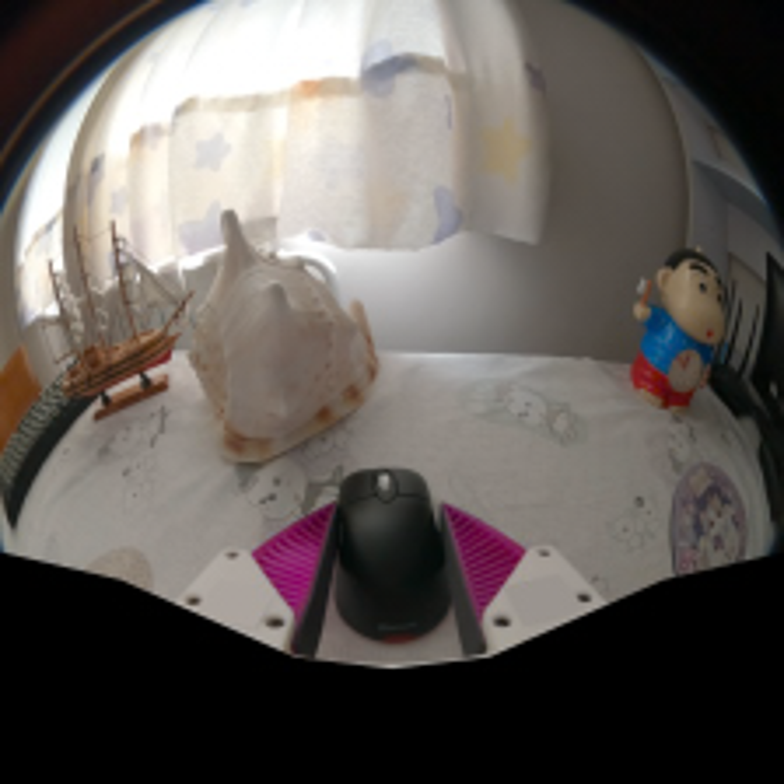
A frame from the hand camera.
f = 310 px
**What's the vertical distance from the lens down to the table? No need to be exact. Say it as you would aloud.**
Nineteen centimetres.

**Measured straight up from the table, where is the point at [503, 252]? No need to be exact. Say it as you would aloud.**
Nine centimetres.

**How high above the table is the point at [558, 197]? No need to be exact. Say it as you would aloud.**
Twenty-three centimetres.

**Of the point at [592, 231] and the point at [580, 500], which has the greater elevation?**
The point at [592, 231].

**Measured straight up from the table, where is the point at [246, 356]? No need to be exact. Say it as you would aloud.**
Nine centimetres.

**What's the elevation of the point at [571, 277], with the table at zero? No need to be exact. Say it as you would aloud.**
Seven centimetres.

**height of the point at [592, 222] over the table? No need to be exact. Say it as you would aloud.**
Twenty centimetres.

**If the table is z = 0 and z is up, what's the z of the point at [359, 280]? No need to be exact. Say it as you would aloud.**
Two centimetres.

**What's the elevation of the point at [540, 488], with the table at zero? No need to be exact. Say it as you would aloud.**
Zero centimetres.

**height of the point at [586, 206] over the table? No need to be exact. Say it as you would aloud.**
Twenty-three centimetres.

